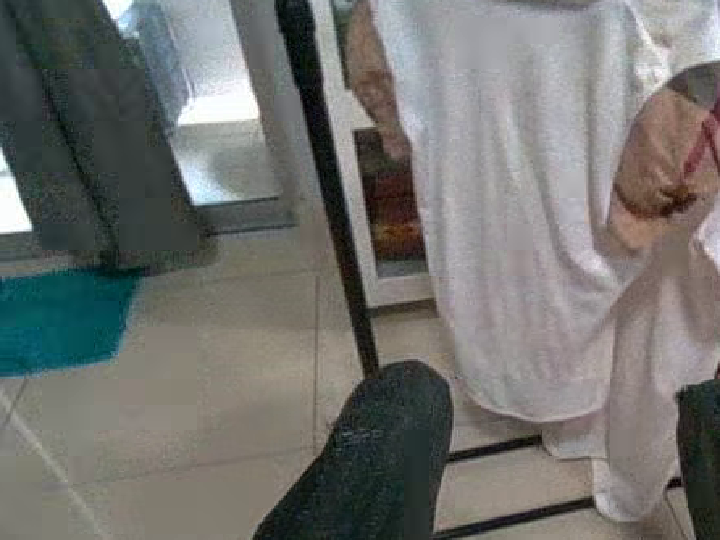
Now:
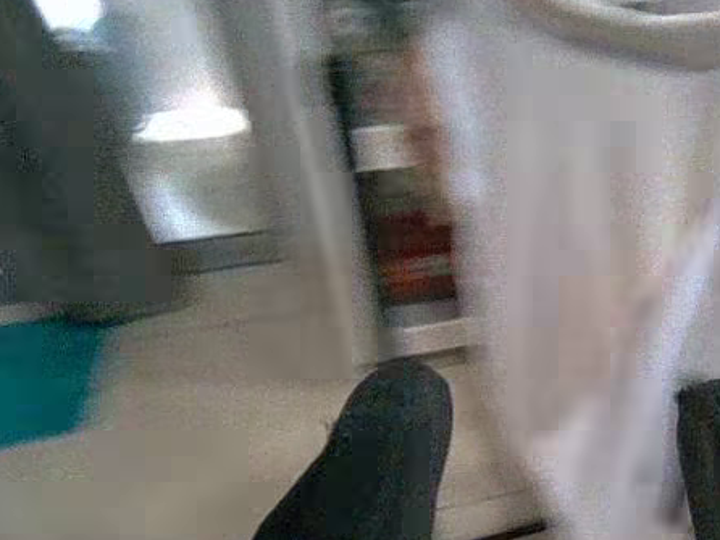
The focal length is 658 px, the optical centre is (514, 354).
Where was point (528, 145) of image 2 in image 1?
[458, 82]
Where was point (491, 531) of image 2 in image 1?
[459, 444]
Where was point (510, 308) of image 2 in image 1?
[453, 218]
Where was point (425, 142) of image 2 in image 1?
[383, 82]
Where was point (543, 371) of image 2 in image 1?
[481, 274]
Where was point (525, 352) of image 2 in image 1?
[467, 257]
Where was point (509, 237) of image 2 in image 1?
[448, 157]
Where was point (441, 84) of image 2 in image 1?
[393, 35]
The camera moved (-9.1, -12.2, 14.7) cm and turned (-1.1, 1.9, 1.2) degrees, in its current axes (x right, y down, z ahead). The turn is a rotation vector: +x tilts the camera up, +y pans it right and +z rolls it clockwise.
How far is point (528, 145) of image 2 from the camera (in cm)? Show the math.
Match in image 1: (458, 82)
Lens distortion: small
With the camera's turn undone = (458, 82) rotated by (1.1, -1.9, -1.2) degrees = (430, 68)
Parallax in x = 430 - 528 = -98 px
Pixels from centre = 430 - 514 = -84 px
Depth = (focal length · move right - pixels from centre · move ahead) / parallax = (658 · (-9.1) - (-84) · 14.7) / (-98) = (-5987.8 - (-1234.8)) / (-98) = -4753 / (-98) = 48.5 cm
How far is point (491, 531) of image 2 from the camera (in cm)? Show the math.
Match in image 1: (459, 444)
Lens distortion: small
With the camera's turn undone = (459, 444) rotated by (1.1, -1.9, -1.2) degrees = (439, 433)
Parallax in y = 433 - 531 = -98 px
Pixels from centre = 433 - 354 = 79 px
Depth = (focal length · move down - pixels from centre · move ahead) / parallax = (658 · (-12.2) - 79 · 14.7) / (-98) = (-8027.6 - 1161.3) / (-98) = -9188.9 / (-98) = 93.8 cm
